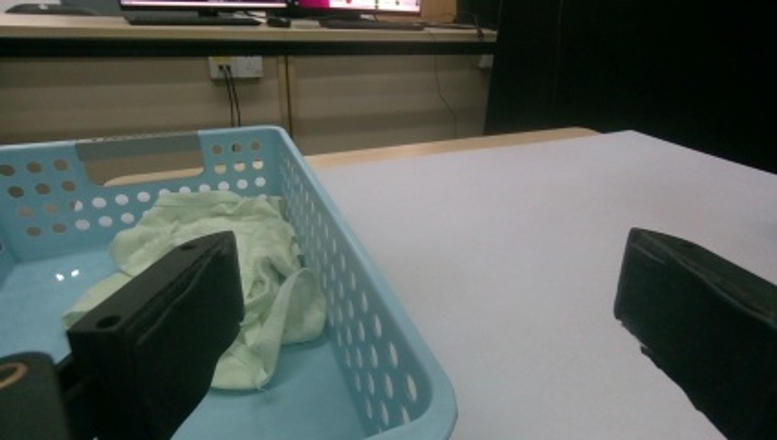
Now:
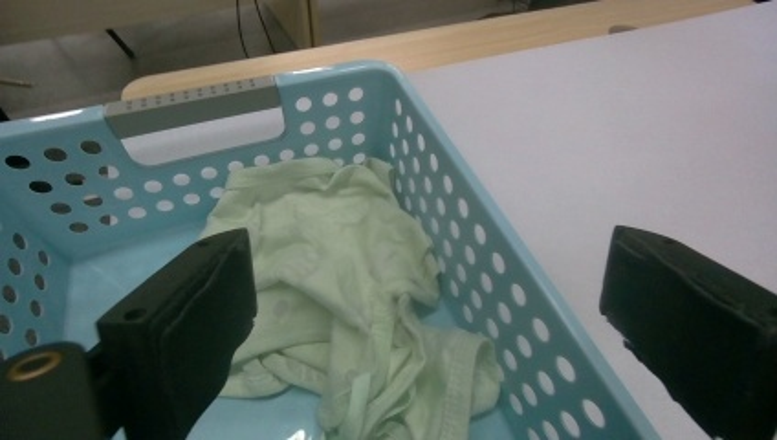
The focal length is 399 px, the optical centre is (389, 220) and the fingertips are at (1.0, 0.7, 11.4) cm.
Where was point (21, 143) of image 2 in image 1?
[11, 156]
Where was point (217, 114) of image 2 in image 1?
[154, 151]
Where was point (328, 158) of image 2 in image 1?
[237, 194]
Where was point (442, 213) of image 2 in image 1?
[308, 226]
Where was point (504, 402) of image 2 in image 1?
[333, 338]
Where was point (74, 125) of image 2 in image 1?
[52, 147]
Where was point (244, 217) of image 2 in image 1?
[163, 227]
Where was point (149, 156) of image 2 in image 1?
[102, 183]
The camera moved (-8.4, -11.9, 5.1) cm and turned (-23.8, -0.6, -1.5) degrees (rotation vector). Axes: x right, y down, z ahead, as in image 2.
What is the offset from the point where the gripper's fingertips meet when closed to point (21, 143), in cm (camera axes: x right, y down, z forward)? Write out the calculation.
Match in image 1: (11, 156)
Lens distortion: small
With the camera's turn undone = (11, 156) rotated by (23.8, 0.6, 1.5) degrees = (-44, -49)
Parallax in y = -49 - 143 = -192 px
Pixels from centre = -49 - 220 = -269 px
Depth = (focal length * move down - pixels from centre * move ahead) / parallax = (399 * (-11.9) - (-269) * 5.1) / (-192) = (-4748.1 - (-1371.9)) / (-192) = -3376.2 / (-192) = 17.6 cm
Right of the camera ≈ -16.4 cm
Down from the camera ≈ -3.4 cm
Offset = (right, down, depth) - fingertips = (-16.4, -3.4, 17.6) - (1.0, 0.7, 11.4) = (-17.4, -4.1, 6.2) cm
Would closing now pinch that exact spot? no
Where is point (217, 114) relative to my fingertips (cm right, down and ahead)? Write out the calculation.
Match in image 1: (154, 151)
Lens distortion: small
With the camera's turn undone = (154, 151) rotated by (23.8, 0.6, 1.5) degrees = (121, -52)
Parallax in y = -52 - 114 = -166 px
Pixels from centre = -52 - 220 = -272 px
Depth = (focal length * move down - pixels from centre * move ahead) / parallax = (399 * (-11.9) - (-272) * 5.1) / (-166) = (-4748.1 - (-1387.2)) / (-166) = -3360.9 / (-166) = 20.2 cm
Right of the camera = (x - centre x) * depth / focal length = (217 - 389) * 20.2 / 399 = -8.7 cm
Down from the camera = (y - centre y) * depth / focal length = (114 - 220) * 20.2 / 399 = -5.4 cm
Offset = (right, down, depth) - fingertips = (-8.7, -5.4, 20.2) - (1.0, 0.7, 11.4) = (-9.7, -6.1, 8.8) cm
Would closing now pinch that exact spot? no
